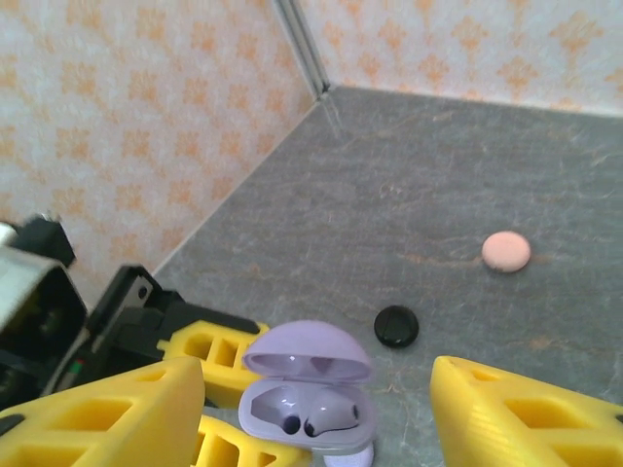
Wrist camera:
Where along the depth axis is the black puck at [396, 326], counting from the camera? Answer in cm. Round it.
About 42 cm.
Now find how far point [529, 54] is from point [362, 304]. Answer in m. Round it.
About 0.43 m.
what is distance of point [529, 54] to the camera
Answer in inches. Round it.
About 21 in.
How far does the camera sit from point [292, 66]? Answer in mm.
About 827 mm.
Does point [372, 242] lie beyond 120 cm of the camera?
No.
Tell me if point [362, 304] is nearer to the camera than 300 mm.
No.
